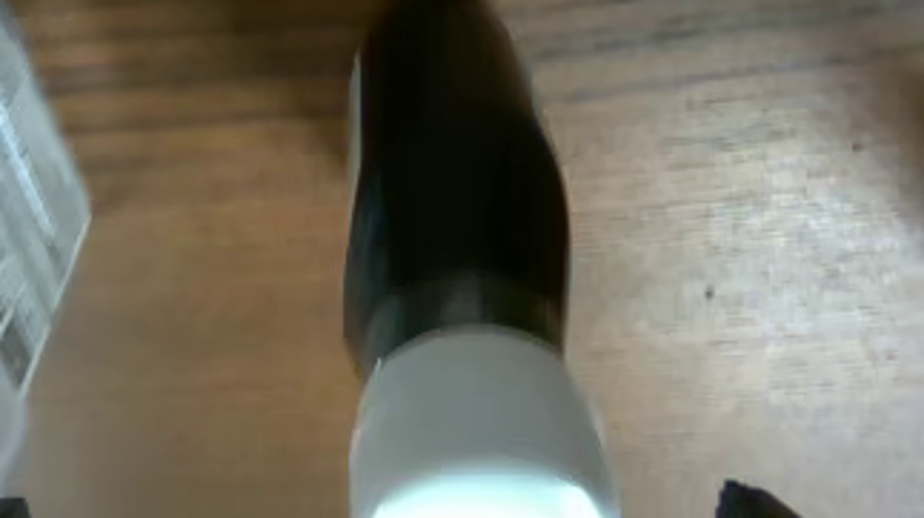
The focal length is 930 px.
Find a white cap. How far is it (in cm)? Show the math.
Location: (484, 513)
Edge pixels: (353, 511), (603, 448)
Size in the image = sqrt((603 - 353)^2 + (511 - 448)^2) = 258 px
Actual size: about 2.8 cm
Distance = focal length * actual size / size in the image = 930 * 2.8 / 258 = 10.1 cm
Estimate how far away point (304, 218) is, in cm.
21.3
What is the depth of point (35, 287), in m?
0.166
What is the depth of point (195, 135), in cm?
20.2
